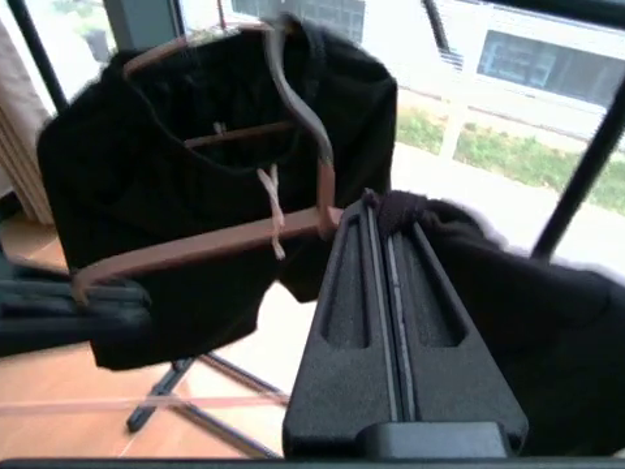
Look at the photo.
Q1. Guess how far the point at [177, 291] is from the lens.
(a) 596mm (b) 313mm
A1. (a)

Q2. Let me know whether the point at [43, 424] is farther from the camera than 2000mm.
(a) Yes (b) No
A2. (b)

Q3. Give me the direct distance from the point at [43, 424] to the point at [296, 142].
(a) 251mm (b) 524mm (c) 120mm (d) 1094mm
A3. (d)

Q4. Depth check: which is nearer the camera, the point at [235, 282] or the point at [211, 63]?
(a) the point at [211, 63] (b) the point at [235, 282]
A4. (a)

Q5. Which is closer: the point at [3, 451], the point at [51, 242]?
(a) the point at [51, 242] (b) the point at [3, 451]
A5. (b)

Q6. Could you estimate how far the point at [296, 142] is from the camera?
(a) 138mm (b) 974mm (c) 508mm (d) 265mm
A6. (c)

